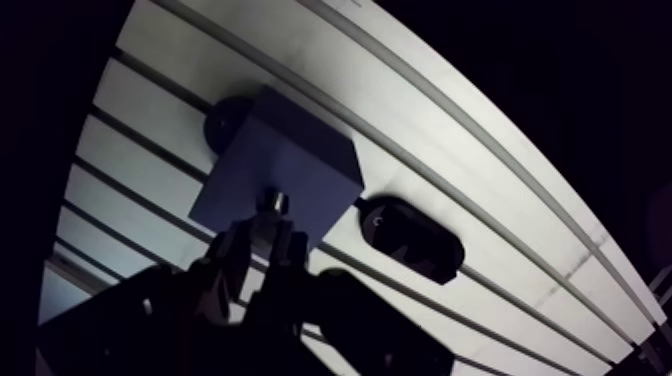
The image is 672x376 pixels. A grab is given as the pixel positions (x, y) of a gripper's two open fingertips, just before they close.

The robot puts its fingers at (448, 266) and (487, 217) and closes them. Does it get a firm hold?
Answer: No

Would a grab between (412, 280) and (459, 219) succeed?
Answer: Yes

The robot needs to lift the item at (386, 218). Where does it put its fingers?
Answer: [[397, 266], [435, 215]]

